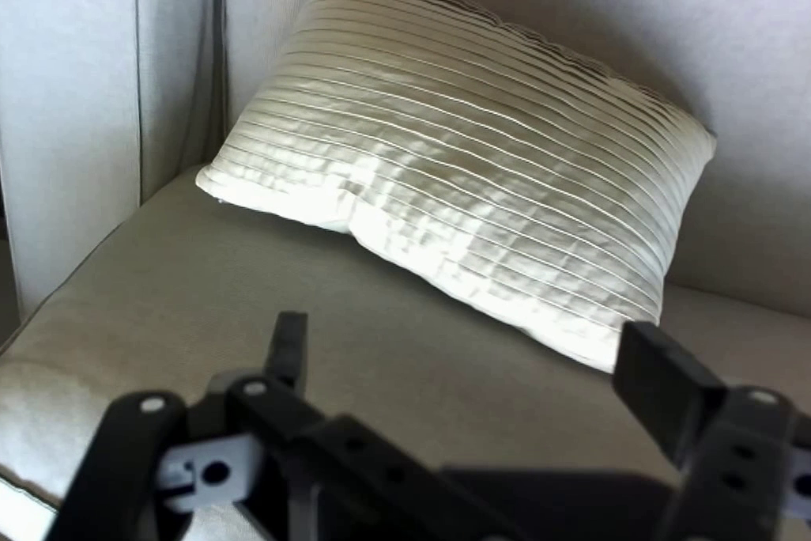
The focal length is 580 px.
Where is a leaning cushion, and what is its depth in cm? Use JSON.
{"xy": [464, 174], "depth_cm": 44.3}
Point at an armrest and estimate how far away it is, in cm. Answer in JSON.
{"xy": [60, 119], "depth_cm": 67.1}
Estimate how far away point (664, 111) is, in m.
0.48
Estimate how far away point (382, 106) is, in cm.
47.5
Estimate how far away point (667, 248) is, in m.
0.45
